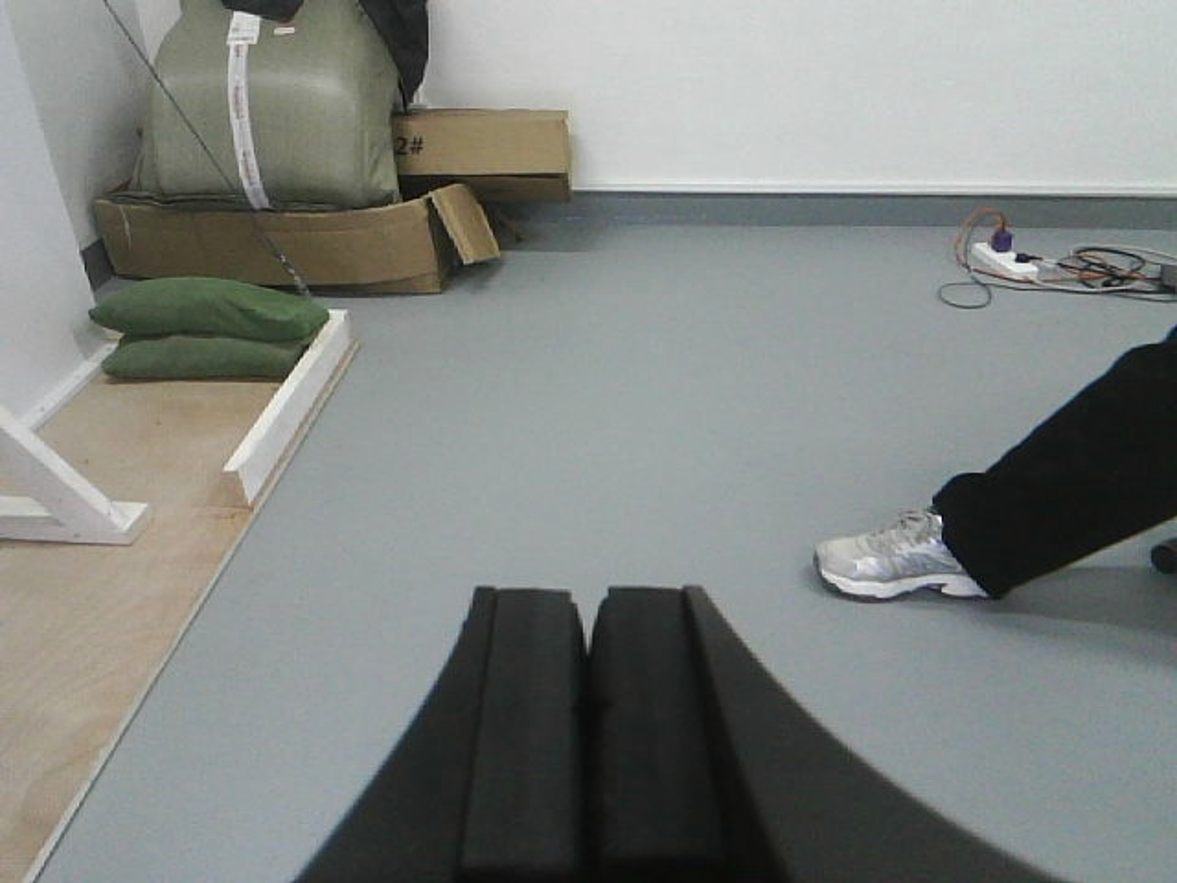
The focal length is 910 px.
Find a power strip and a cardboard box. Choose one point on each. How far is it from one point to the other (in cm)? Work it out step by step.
Power strip: pixel (999, 262), depth ≈ 251.4 cm
Cardboard box: pixel (387, 249), depth ≈ 233.9 cm
Difference across the image ≈ 163.7 cm
Depth difference = 251.4 - 233.9 = 17.5 cm
Straight-line distance = √(difference across the image² + depth difference²) = √(163.7² + 17.5²) = 164.6 cm
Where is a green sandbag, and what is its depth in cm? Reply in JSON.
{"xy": [324, 78], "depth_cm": 223.0}
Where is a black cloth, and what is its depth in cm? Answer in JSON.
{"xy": [1089, 479], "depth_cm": 125.1}
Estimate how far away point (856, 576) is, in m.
1.413
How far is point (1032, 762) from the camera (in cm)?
117.1
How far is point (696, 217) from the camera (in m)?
2.847
